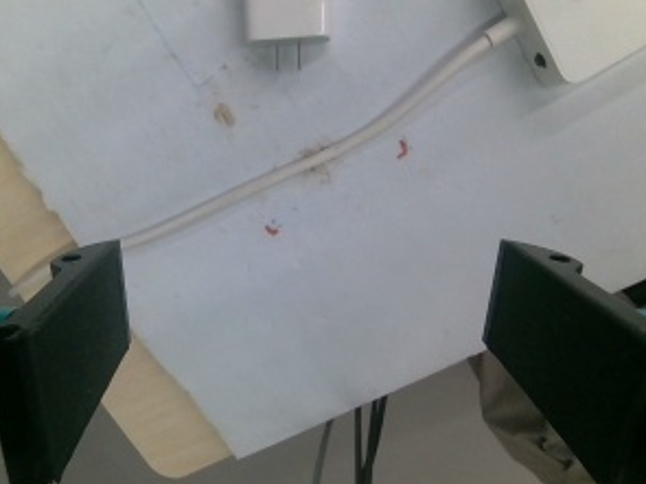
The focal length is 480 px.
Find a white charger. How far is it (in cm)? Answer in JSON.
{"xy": [277, 22], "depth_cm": 26.7}
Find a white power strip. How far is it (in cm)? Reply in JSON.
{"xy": [583, 33], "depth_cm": 23.5}
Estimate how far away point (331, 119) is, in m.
0.29
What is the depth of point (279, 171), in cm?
30.3
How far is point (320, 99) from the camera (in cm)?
28.9
